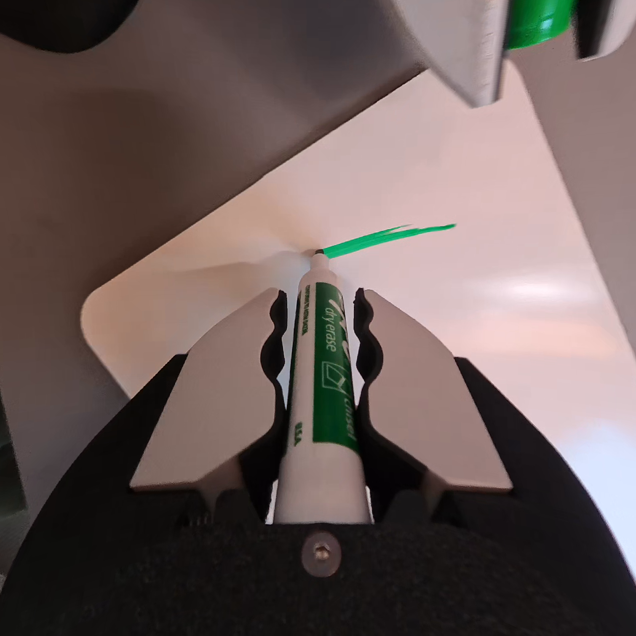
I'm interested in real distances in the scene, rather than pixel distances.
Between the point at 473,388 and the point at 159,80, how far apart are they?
0.171 metres

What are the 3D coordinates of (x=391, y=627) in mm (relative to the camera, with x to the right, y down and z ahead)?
(9, 39, 43)

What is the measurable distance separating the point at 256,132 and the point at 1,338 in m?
0.172

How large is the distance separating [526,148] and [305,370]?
0.134m

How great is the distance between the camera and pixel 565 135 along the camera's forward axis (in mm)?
138

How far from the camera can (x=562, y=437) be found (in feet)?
0.559

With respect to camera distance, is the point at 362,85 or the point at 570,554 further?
the point at 362,85

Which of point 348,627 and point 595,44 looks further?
point 595,44

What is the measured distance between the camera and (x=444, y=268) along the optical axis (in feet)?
0.506

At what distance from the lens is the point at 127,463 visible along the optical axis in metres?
0.067

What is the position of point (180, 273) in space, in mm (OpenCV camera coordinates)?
(-66, -22, 165)

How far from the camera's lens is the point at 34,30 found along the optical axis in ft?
0.444

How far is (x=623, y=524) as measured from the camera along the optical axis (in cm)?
18.0

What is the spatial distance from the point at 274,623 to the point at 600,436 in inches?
7.68

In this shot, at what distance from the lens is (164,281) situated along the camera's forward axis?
6.55 inches

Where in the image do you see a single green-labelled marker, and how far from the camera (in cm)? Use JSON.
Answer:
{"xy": [324, 384], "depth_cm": 8.1}

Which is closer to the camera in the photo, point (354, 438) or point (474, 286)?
point (354, 438)

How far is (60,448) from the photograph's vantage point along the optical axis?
0.197 meters
